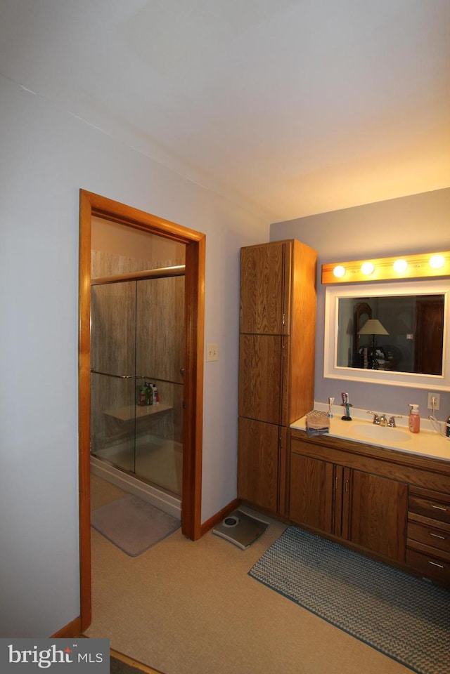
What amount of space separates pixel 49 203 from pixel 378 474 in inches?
93.9

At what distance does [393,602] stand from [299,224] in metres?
2.79

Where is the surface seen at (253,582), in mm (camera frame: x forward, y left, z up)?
(1963, -176, -1515)

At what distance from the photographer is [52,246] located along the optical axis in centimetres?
144

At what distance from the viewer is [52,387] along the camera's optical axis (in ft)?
4.81

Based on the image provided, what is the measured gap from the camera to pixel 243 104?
146cm

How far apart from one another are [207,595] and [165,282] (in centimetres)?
253

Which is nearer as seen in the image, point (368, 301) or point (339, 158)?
point (339, 158)

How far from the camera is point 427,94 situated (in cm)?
137

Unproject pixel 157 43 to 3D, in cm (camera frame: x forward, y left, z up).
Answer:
(113, 24, 105)

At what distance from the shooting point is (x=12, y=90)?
1287 mm

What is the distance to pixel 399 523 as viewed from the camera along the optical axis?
78.0 inches

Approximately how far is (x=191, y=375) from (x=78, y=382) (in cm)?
87

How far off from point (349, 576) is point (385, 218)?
99.9 inches

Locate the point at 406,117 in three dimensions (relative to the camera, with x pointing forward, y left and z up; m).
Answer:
(1.53, -0.87, 1.06)

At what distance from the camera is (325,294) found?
2756 millimetres

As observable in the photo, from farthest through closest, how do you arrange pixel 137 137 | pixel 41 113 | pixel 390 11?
pixel 137 137 > pixel 41 113 > pixel 390 11

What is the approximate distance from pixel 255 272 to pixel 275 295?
26 centimetres

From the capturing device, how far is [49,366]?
1.45 metres

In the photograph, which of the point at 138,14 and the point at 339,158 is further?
the point at 339,158

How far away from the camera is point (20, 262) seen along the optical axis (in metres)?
1.33

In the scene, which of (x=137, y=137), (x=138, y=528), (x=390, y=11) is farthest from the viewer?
(x=138, y=528)
